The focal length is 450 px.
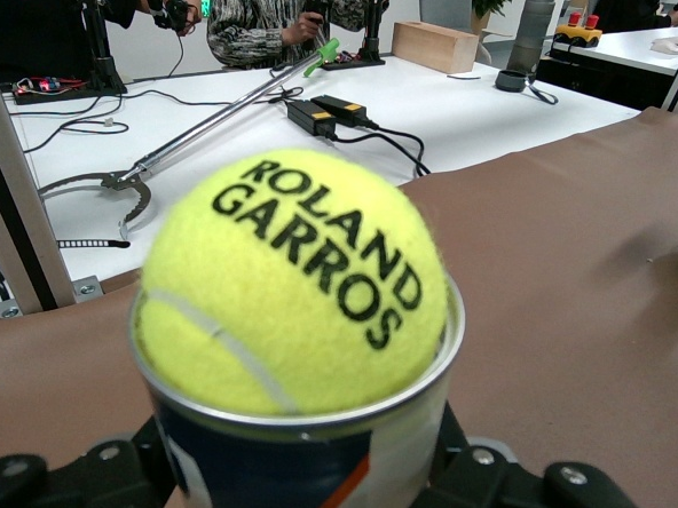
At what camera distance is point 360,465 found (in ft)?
0.286

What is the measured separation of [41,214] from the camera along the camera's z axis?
0.321 meters

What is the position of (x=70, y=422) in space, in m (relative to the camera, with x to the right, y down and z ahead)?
(-0.175, 0.110, 0.287)

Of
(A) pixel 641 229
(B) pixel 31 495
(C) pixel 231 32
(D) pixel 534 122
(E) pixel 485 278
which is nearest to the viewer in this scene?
(B) pixel 31 495

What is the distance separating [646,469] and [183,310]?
33.9cm

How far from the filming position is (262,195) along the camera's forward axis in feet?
0.273

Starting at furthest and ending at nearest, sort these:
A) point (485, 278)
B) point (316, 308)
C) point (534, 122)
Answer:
point (534, 122)
point (485, 278)
point (316, 308)

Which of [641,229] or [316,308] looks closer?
[316,308]

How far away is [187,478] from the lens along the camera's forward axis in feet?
0.320

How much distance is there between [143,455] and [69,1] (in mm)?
1476

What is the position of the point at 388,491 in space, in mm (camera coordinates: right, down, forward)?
(11, 54, 100)

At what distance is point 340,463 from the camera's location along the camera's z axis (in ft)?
0.279

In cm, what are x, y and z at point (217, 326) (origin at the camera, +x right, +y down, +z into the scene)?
(-2.1, 1.3, 7.7)

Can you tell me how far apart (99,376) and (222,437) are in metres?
0.284

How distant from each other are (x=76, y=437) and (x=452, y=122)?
772 mm

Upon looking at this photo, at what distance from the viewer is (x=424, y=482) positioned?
0.379ft

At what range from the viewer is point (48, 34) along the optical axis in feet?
3.902

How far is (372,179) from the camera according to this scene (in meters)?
0.093

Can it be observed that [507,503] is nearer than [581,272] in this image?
Yes

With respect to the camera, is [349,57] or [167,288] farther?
[349,57]

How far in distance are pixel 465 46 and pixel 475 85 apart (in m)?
0.134

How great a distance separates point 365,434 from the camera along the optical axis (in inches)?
3.27

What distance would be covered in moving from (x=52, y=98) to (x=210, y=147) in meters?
0.372
